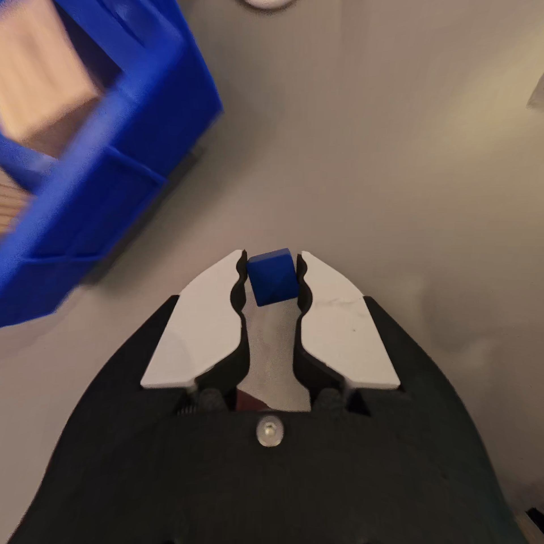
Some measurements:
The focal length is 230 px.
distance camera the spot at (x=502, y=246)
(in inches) 6.6
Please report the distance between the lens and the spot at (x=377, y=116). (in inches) 6.6
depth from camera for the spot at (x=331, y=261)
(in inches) 7.1
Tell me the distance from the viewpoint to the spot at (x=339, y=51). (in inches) 6.5
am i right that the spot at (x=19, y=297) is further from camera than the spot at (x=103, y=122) yes
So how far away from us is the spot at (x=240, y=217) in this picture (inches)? 7.3
